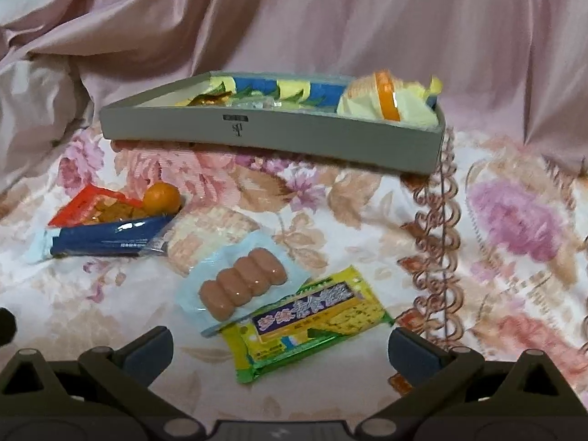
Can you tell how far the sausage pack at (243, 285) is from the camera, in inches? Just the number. 9.4
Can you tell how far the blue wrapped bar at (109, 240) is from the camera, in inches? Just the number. 11.1
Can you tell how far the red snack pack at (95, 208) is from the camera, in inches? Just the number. 13.5
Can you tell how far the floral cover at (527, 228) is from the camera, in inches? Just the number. 8.6
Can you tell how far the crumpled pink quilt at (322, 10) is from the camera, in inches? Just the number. 18.6
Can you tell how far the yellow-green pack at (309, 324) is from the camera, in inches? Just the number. 8.6
